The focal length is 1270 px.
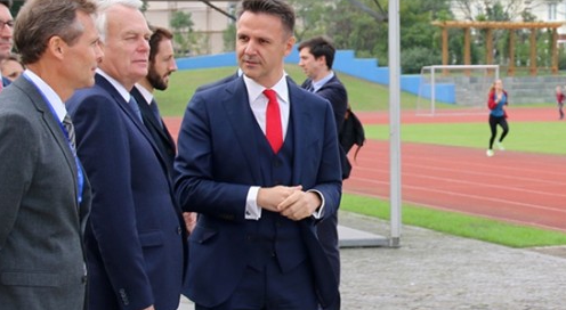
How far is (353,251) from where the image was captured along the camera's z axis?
13.2 metres

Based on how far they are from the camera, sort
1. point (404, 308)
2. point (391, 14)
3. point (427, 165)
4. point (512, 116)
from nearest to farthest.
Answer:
1. point (404, 308)
2. point (391, 14)
3. point (427, 165)
4. point (512, 116)

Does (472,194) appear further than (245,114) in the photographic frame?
Yes

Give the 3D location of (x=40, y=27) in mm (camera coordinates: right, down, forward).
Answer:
(-715, -375, 3732)

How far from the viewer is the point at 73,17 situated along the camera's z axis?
376 cm

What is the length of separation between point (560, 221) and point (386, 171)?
10.0 m

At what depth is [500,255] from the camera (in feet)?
41.8

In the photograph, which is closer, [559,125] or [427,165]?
[427,165]

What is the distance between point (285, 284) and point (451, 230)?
1039 centimetres

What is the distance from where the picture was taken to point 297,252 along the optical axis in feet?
15.6

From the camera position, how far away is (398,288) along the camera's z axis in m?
10.6

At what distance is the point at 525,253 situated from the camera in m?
12.9

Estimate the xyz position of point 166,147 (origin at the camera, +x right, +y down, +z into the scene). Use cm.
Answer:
(-45, -3, 486)

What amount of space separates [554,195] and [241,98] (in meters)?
15.5

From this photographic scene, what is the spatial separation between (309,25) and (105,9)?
71.7 metres

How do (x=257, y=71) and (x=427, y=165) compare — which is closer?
(x=257, y=71)

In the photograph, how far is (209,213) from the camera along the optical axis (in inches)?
189

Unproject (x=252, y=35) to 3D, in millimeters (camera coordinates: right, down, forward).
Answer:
(-115, -455, 4833)

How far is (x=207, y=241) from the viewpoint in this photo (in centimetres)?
482

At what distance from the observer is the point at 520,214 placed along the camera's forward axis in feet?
55.9

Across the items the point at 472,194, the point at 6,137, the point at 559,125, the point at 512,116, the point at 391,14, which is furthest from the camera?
the point at 512,116

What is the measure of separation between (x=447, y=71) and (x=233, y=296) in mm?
61127

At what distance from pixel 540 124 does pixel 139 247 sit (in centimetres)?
4154
